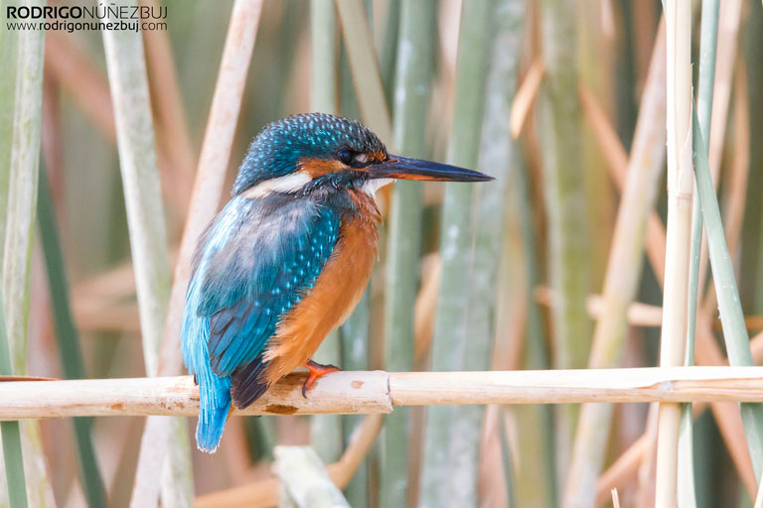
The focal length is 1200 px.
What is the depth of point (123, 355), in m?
0.61
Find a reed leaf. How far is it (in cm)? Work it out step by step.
Pixel: (67, 337)
Edges: (40, 171), (96, 504)
Span in pixels = √((96 − 40)² + (504 − 171)²) = 338 px
True span ≈ 13.0 cm
Distance = focal length × true span / span in pixels = 1200 × 13.0 / 338 = 46.2 cm
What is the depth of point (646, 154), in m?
0.44
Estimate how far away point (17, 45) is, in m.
0.40
